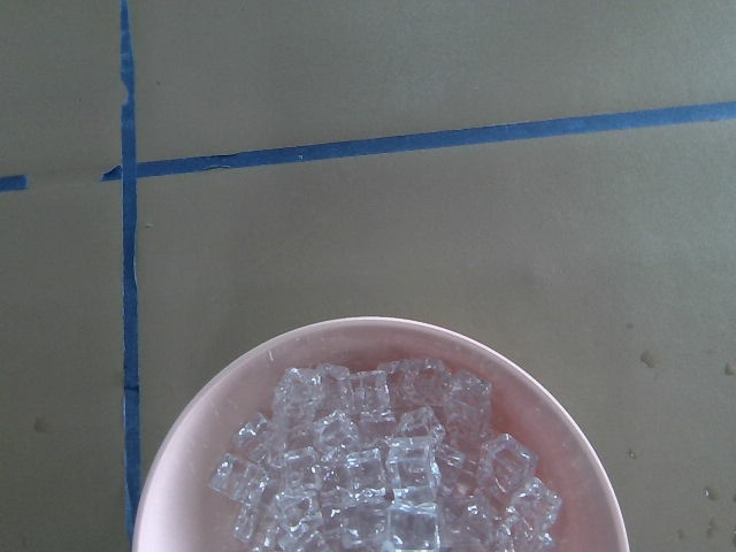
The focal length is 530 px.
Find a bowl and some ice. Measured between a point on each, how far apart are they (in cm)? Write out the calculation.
Bowl: pixel (182, 516), depth ≈ 25.6 cm
Ice: pixel (412, 522), depth ≈ 26.1 cm
Difference across the image ≈ 11.1 cm
Depth difference = 26.1 - 25.6 = 0.5 cm
Distance = √(difference across the image² + depth difference²) = √(11.1² + 0.5²) = 11.1 cm
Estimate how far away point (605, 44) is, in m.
0.327
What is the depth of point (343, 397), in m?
0.274
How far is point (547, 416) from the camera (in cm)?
22.1
